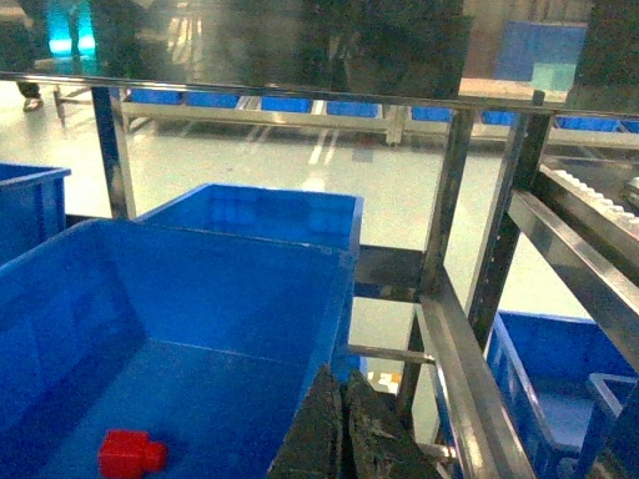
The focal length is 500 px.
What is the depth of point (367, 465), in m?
0.077
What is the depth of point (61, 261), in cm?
55.1
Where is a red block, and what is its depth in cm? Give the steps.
Position in the image: (130, 454)
Endpoints: (99, 453), (166, 458)
Span in pixels = sqrt((166 - 99)^2 + (458 - 453)^2) = 67 px
Real span ≈ 6.0 cm
Depth = focal length * real span / span in pixels = 500 * 6.0 / 67 = 44.8 cm
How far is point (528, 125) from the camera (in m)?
0.816
